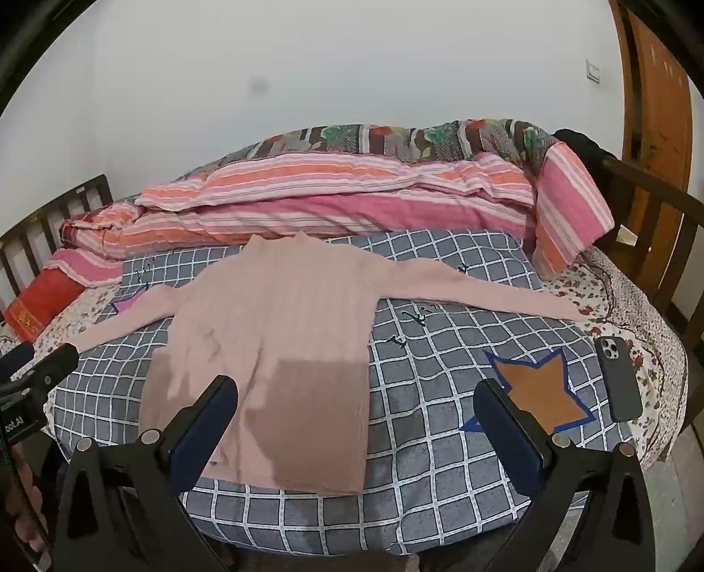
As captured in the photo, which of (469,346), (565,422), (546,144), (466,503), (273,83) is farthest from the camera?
(273,83)

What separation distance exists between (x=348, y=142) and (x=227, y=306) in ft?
1.63

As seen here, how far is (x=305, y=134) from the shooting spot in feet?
2.21

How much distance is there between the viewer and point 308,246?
0.58 m

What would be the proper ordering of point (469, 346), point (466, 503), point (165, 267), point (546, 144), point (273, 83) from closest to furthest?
point (466, 503), point (469, 346), point (546, 144), point (165, 267), point (273, 83)

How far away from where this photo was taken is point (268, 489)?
23.0 centimetres

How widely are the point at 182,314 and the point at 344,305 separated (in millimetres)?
305

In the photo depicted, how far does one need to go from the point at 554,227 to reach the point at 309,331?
0.51 m

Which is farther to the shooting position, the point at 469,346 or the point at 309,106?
the point at 309,106

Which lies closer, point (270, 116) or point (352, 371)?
point (352, 371)

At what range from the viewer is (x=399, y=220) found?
58.1 cm

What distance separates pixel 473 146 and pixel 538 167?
6.76 inches

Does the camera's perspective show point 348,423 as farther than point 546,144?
No

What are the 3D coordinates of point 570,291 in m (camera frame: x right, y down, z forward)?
(0.450, 0.005, 0.441)

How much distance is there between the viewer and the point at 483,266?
1.619ft

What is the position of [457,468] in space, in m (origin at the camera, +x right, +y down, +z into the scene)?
(0.108, 0.186, 0.223)

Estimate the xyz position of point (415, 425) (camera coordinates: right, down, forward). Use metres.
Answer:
(0.066, 0.146, 0.260)

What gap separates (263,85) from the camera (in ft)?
2.15

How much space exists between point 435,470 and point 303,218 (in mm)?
539

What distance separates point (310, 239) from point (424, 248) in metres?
0.24

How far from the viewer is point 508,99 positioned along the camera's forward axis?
0.59 meters

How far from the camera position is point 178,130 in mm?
742

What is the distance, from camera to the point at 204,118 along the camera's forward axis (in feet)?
2.35
